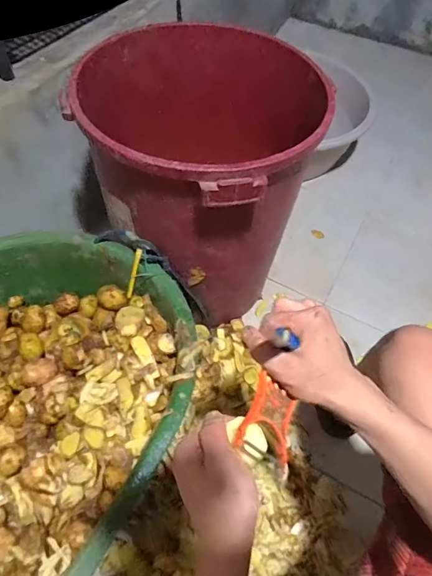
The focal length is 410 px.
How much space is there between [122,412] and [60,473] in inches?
5.65

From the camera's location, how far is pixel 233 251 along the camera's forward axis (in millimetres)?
774

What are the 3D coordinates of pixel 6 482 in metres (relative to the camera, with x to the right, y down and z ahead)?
(-0.356, 0.331, 0.696)

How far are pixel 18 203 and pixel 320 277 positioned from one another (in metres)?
0.792

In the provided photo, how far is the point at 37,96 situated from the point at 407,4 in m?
1.756

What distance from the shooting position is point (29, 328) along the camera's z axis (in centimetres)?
82.8

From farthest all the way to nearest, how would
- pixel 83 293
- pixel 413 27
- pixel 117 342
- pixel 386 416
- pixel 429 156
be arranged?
1. pixel 413 27
2. pixel 429 156
3. pixel 83 293
4. pixel 117 342
5. pixel 386 416

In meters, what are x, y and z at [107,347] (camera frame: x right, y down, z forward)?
(-0.209, 0.114, 0.787)

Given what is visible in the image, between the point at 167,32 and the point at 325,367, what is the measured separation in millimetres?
725

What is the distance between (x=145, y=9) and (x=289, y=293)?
31.57 inches

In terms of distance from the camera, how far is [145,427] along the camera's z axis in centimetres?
71.9

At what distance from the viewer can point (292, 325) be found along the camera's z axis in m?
0.377

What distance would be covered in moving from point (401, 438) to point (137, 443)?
486mm

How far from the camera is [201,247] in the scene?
73.9 cm

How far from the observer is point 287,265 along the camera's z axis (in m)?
1.169

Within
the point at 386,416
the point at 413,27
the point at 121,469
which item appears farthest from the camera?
the point at 413,27

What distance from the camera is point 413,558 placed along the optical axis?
41.8 cm

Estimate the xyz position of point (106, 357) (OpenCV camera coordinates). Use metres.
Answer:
(-0.208, 0.132, 0.780)

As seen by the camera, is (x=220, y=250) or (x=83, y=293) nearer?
(x=220, y=250)

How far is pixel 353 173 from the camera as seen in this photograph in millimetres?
1573

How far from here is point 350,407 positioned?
1.192ft

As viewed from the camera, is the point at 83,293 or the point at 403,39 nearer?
the point at 83,293

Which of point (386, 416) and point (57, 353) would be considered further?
point (57, 353)
